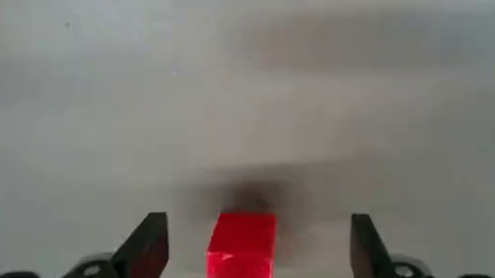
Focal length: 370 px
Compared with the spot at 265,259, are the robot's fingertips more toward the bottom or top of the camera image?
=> top
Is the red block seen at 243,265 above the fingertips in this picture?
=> no
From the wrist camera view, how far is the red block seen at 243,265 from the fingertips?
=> 2.1 cm
